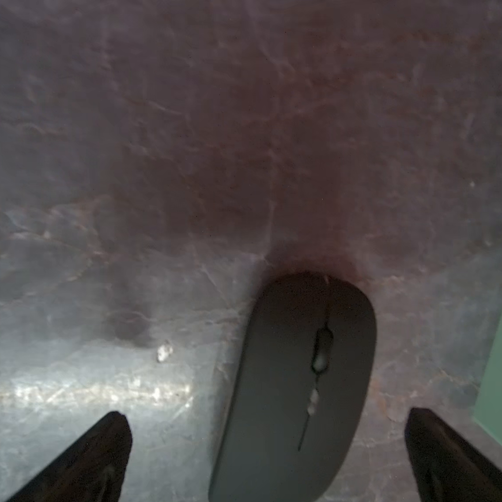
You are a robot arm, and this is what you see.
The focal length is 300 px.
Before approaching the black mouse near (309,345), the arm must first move 1.7 cm to the right and 0.5 cm up.
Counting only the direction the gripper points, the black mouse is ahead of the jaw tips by 3.1 cm.
